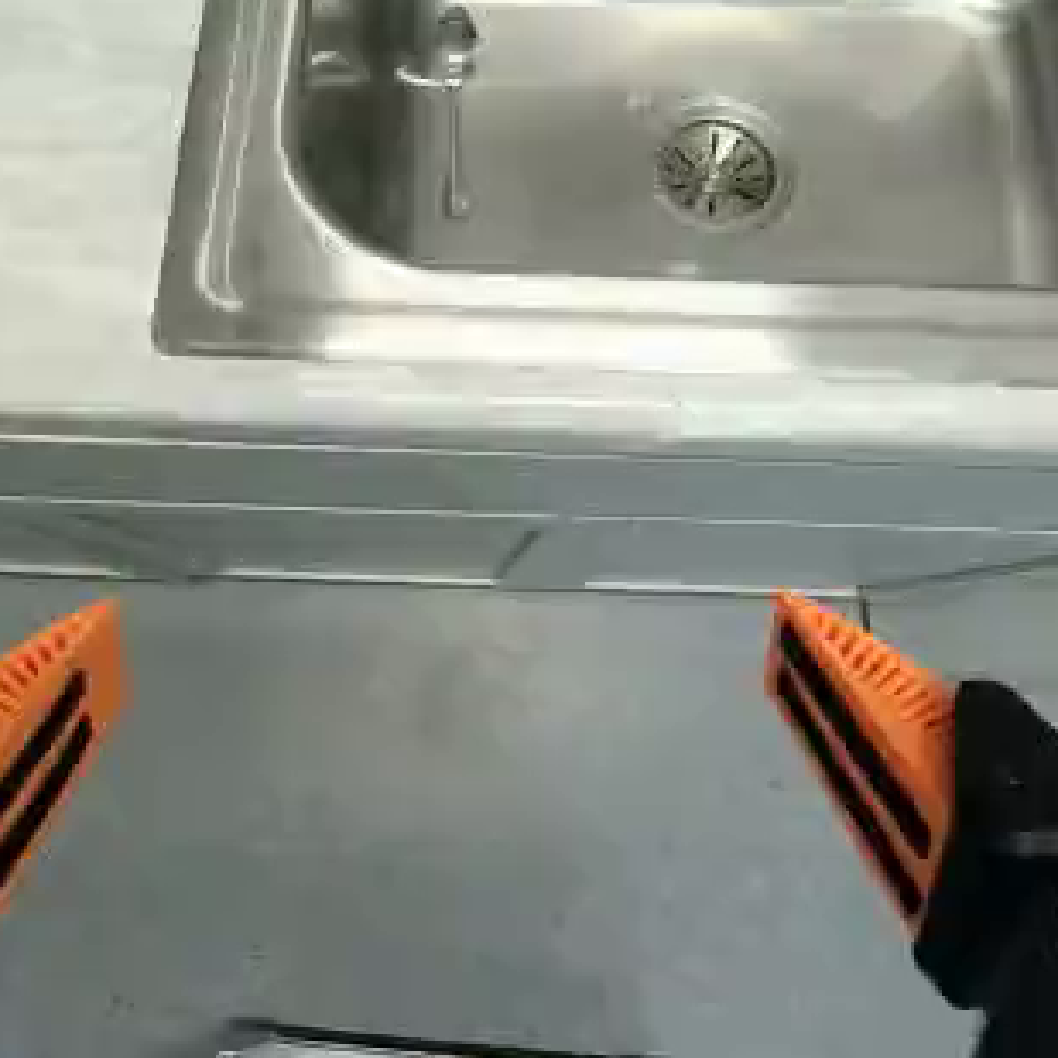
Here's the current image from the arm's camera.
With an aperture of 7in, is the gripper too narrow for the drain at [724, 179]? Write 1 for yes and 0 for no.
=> 0
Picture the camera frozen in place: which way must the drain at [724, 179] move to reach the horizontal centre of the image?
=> Left.
